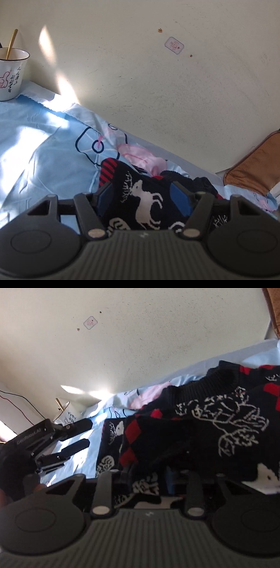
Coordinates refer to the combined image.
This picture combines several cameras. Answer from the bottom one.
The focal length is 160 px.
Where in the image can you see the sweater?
(227, 426)

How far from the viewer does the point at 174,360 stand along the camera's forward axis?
304 millimetres

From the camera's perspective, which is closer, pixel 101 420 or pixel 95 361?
pixel 95 361

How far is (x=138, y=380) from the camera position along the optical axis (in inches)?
14.67

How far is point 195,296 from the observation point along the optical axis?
0.620 ft

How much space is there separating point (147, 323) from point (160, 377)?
0.424 ft

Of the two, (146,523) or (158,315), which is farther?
(158,315)

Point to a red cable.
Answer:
[9,400]

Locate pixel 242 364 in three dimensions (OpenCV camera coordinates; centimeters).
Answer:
(20.4, -13.1, 25.5)

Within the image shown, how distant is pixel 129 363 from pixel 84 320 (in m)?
0.15

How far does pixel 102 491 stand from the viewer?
7.1 centimetres

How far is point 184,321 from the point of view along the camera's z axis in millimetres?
233

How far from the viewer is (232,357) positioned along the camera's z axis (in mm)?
254

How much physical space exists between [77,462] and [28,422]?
45.5 centimetres

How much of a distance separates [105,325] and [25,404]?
0.56 m

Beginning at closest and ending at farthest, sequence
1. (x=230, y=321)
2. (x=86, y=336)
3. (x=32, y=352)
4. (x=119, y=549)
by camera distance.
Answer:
(x=119, y=549)
(x=230, y=321)
(x=86, y=336)
(x=32, y=352)

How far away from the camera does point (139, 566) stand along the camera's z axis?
32mm

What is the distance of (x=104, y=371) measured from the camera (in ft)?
1.23

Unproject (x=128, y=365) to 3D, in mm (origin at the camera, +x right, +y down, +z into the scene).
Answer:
(-28, -143, 343)
